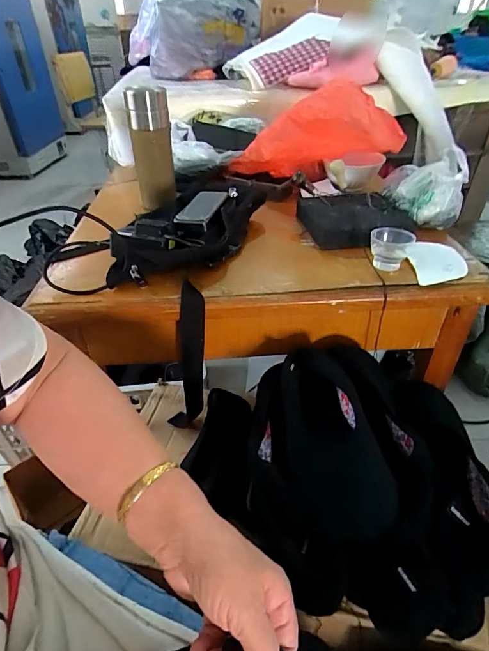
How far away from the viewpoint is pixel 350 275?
520mm

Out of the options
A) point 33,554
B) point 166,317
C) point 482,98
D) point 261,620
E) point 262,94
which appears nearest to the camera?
point 261,620

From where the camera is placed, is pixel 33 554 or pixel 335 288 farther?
pixel 335 288

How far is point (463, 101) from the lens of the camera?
98.6cm

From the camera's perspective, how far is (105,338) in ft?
1.69

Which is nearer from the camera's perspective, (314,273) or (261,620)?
(261,620)

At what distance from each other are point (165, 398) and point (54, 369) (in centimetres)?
42.0

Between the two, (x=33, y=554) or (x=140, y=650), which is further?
(x=33, y=554)

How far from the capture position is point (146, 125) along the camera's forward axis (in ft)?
2.05

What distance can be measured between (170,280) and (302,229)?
249 millimetres

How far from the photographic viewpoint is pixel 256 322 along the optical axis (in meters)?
0.51

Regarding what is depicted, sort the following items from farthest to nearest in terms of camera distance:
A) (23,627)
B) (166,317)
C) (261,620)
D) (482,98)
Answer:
(482,98) > (166,317) > (23,627) > (261,620)

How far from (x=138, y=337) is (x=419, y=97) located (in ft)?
3.11

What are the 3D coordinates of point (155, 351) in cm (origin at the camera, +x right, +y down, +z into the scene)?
(-12.5, 3.7, 54.0)

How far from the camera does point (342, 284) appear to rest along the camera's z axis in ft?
1.64

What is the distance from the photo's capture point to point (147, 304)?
1.573 feet

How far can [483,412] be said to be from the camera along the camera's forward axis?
104.8 cm

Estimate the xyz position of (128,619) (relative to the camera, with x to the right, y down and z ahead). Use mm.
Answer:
(-99, 251, 324)

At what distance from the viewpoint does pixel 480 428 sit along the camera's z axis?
101.5 cm

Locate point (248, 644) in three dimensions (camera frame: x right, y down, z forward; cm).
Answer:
(0.2, 21.0, 25.0)

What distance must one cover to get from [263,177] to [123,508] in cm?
63.0

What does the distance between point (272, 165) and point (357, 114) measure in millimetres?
169

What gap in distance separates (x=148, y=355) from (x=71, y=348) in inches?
8.12
